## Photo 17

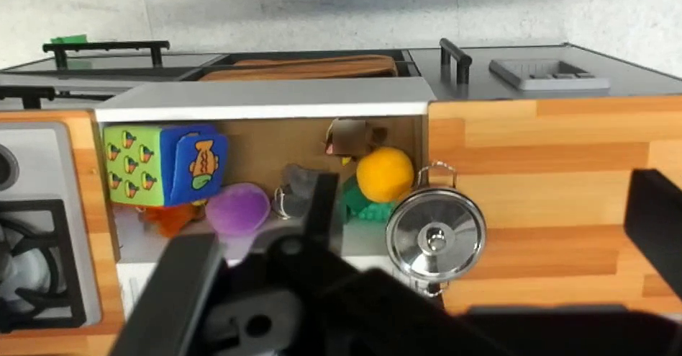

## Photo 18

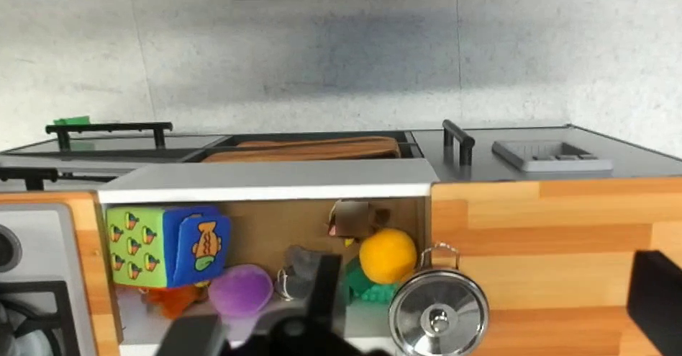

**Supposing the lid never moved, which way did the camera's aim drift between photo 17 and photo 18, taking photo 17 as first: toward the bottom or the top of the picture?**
the top

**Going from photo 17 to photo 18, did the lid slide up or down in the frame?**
down

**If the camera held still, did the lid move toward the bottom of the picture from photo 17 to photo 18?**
yes

